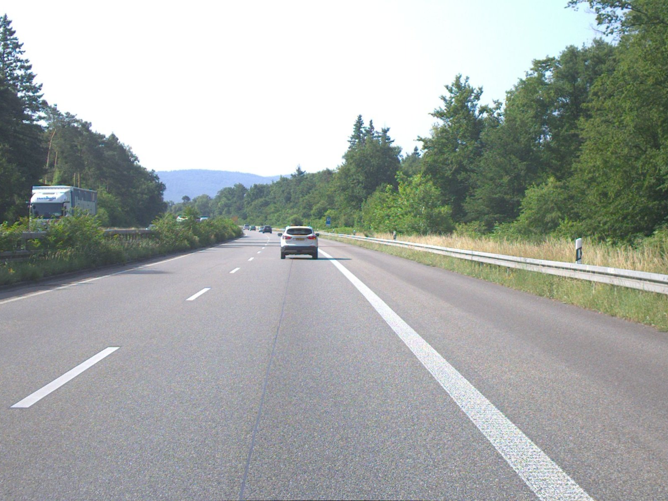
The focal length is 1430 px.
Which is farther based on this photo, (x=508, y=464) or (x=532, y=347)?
(x=532, y=347)

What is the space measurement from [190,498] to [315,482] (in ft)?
2.76

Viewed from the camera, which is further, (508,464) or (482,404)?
(482,404)

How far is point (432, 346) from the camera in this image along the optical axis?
58.6 ft

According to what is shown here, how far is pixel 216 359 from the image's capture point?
630 inches

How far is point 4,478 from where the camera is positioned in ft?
27.7

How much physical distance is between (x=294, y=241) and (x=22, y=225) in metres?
29.5

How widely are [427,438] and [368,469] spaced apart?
1431 millimetres

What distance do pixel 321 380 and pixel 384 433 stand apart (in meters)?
3.59

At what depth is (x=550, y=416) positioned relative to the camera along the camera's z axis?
11.3m

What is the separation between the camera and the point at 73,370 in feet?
47.6

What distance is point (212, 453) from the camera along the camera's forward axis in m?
9.41

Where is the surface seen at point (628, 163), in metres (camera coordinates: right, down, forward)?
(14.27, -4.17, 69.33)

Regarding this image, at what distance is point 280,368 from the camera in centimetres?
1500

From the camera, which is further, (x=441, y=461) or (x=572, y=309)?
(x=572, y=309)

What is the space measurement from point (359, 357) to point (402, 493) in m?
8.22

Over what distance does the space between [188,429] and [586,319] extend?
13.5 m

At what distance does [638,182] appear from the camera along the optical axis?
7058cm

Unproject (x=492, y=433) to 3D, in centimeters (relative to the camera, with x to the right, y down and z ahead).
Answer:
(115, 132, 1038)

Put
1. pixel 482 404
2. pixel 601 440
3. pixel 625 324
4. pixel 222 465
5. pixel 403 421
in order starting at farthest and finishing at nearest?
pixel 625 324 > pixel 482 404 > pixel 403 421 > pixel 601 440 > pixel 222 465

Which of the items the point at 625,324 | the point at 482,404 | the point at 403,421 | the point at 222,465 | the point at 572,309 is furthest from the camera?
the point at 572,309

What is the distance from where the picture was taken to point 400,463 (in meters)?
9.12

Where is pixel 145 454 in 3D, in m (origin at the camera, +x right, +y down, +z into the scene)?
(-1.23, 1.33, 9.34)
